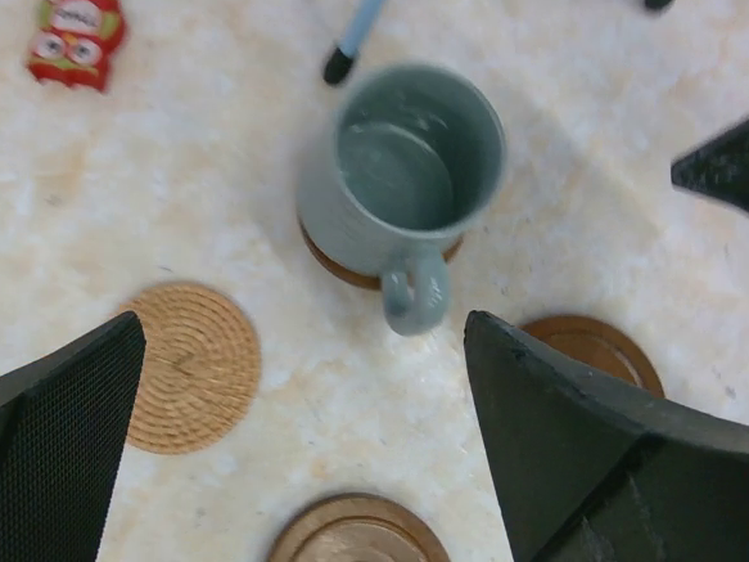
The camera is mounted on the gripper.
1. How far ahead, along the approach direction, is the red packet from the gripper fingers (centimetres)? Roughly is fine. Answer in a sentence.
The forward distance from the fingertips along the gripper's pointing direction to the red packet is 27 centimeters.
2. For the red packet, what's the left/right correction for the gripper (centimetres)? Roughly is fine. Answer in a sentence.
Laterally, the red packet lies away from the gripper tips by 15 centimeters left.
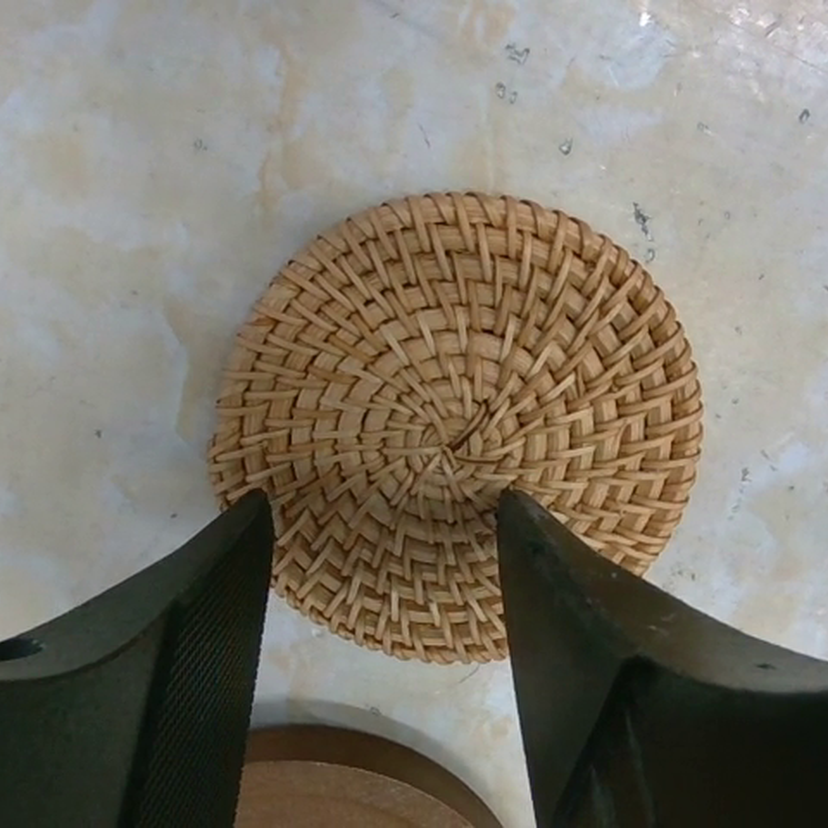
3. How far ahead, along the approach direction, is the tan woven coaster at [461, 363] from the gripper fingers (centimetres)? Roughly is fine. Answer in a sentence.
The forward distance from the fingertips along the gripper's pointing direction to the tan woven coaster is 2 centimeters.
